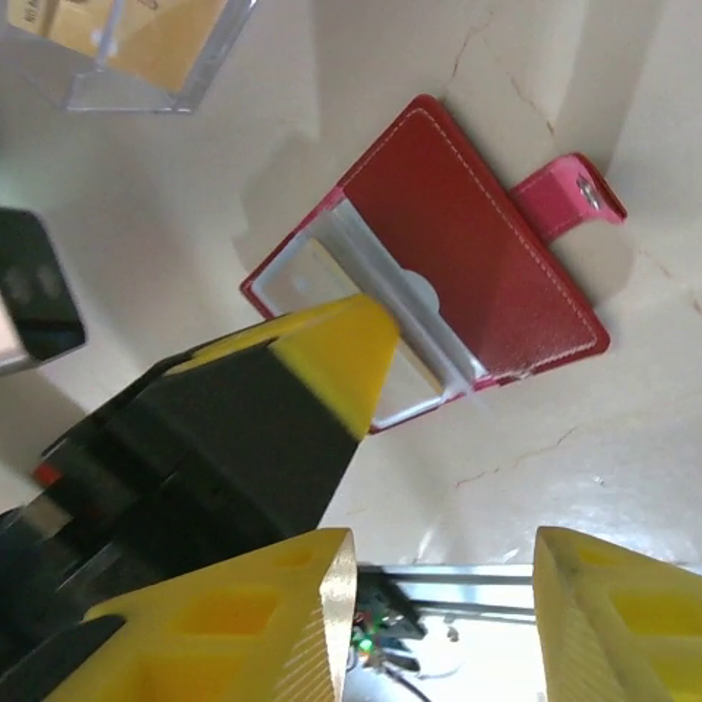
1. Lateral offset direction of the tan credit card at pixel 309,278 relative to the TCP: left or right? Reply in plain English.
The tan credit card at pixel 309,278? left.
2. From the tips of the fingers, how far forward along the approach axis is the tan credit card at pixel 309,278? Reply in plain English.
Around 0.165 m to go.
